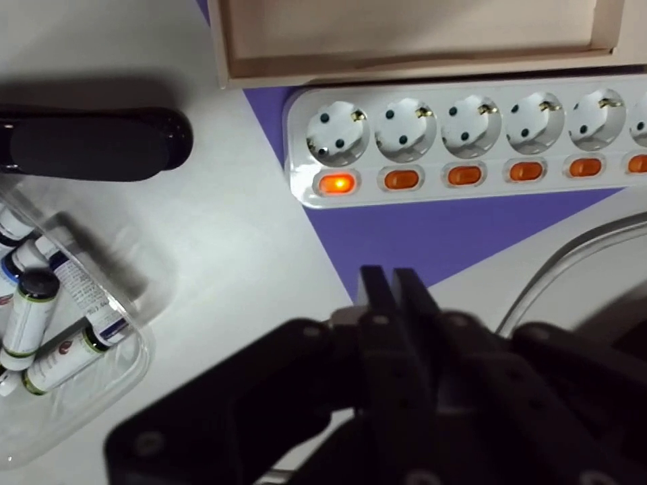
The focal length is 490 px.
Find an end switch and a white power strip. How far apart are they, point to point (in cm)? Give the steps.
End switch: pixel (336, 182), depth ≈ 30.9 cm
White power strip: pixel (504, 154), depth ≈ 31.4 cm
Offset across the image ≈ 10.9 cm
Depth offset = 31.4 − 30.9 = 0.5 cm
Distance = √(offset across the image² + depth offset²) = √(10.9² + 0.5²) = 10.9 cm
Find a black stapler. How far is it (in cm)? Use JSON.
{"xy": [70, 143], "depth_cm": 26.5}
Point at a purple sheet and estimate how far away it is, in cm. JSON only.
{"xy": [435, 235], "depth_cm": 37.2}
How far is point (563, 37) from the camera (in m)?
0.327
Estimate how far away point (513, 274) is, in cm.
39.4
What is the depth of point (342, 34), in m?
0.310
